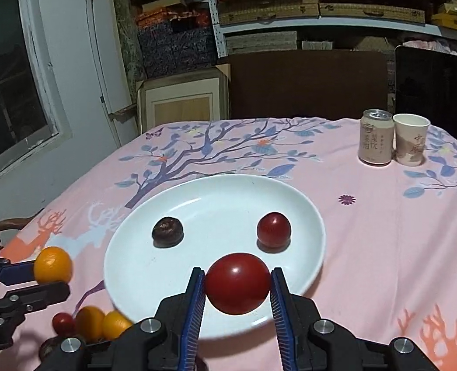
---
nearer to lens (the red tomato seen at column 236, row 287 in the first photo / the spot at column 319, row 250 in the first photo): red tomato seen at column 236, row 287 in the first photo
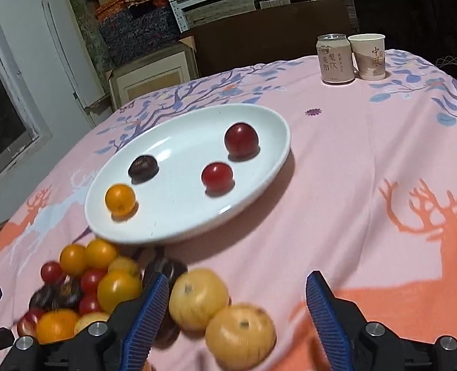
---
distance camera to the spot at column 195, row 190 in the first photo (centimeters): 40.1
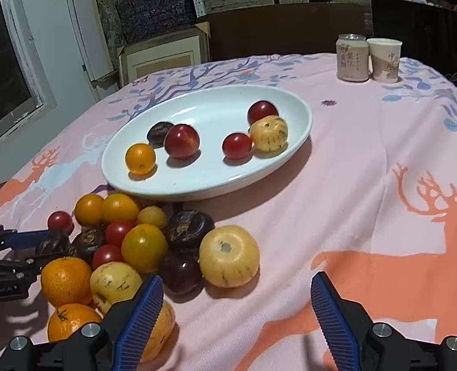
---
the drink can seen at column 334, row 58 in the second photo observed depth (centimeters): 41.6
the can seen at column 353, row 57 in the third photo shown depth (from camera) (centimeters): 42.5
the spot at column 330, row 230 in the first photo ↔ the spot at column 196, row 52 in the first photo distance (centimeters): 150.7
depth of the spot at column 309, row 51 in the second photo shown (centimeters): 119.6
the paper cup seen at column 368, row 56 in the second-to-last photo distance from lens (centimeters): 39.9
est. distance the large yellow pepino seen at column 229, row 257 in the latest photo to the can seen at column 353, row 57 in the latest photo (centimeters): 45.2
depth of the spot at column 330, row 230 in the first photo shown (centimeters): 31.8
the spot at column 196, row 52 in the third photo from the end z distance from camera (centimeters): 150.3
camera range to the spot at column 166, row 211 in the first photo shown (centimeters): 38.2
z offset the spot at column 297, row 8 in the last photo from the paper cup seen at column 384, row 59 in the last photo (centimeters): 71.6
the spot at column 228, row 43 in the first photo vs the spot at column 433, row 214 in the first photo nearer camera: spot at column 433, row 214 in the first photo
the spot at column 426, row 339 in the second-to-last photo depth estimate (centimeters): 10.9
